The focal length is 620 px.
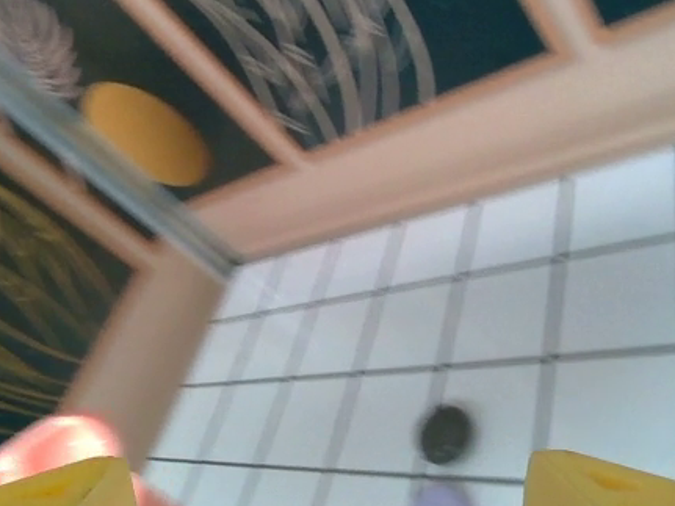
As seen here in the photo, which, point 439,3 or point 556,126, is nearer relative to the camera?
point 439,3

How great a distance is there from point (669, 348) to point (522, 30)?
0.938 feet

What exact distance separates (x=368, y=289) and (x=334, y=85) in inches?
8.79

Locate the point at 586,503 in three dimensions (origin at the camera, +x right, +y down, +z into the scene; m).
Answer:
(0.030, 0.030, 0.074)

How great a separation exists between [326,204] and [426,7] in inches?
12.56

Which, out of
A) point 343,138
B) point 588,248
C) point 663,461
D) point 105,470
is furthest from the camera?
point 343,138

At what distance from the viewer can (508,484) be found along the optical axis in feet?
1.477

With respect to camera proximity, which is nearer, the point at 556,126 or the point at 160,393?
the point at 556,126

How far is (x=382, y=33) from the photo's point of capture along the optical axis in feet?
1.900

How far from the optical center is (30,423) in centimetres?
73.0

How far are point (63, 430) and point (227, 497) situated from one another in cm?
50.5

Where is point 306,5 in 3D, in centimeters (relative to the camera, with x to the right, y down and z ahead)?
(-3.0, -23.1, 57.8)

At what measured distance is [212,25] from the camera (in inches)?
24.69

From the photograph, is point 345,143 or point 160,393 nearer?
point 345,143

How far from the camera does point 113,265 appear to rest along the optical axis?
2.789ft

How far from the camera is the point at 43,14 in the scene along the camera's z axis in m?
0.683

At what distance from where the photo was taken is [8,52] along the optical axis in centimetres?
74.8

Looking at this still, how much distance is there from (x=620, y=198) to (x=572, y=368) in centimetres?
16.8

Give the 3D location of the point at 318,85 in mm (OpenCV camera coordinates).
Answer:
(-20, -177, 653)

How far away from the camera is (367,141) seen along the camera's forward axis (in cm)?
69.8

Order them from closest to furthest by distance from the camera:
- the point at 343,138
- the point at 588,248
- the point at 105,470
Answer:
1. the point at 105,470
2. the point at 588,248
3. the point at 343,138

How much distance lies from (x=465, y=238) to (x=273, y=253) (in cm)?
33.7

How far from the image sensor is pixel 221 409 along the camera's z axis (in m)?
0.731
